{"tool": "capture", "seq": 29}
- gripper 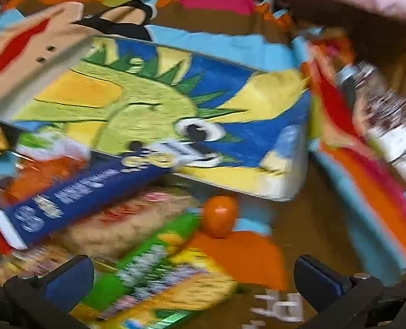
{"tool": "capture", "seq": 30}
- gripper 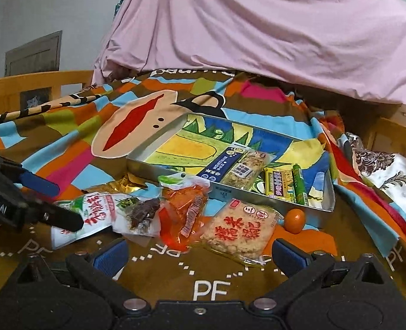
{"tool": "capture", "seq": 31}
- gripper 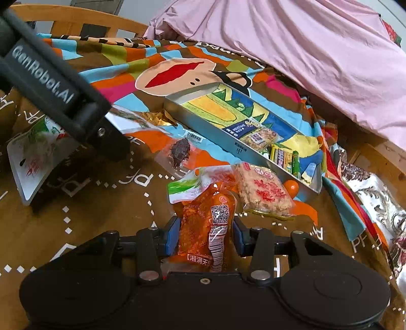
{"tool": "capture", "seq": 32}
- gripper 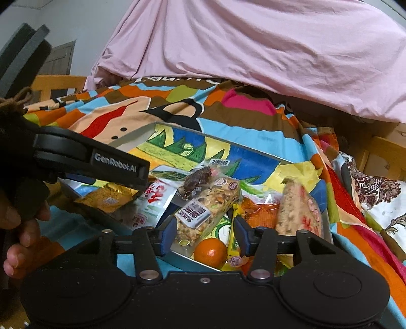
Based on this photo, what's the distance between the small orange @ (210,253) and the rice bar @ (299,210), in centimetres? approximately 9.4 centimeters
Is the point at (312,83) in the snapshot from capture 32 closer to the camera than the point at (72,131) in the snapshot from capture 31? nope
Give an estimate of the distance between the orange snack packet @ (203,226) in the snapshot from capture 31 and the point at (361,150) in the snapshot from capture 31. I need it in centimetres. approximately 81.2 centimeters
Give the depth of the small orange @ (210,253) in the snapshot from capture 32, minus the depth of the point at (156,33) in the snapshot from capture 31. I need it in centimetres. -54.7 centimeters
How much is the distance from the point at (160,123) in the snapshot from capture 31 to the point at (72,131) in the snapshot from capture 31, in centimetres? approximately 28.6 centimeters
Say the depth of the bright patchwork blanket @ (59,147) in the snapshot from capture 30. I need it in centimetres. approximately 35.9 centimeters
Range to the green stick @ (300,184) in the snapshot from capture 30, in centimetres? approximately 36.5 centimeters
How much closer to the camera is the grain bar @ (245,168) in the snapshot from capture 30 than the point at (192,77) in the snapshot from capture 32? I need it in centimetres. 19.2 centimeters
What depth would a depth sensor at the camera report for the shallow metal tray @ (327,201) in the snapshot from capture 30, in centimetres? approximately 32.5 centimeters
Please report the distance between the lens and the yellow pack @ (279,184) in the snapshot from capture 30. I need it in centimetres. approximately 37.0 centimeters
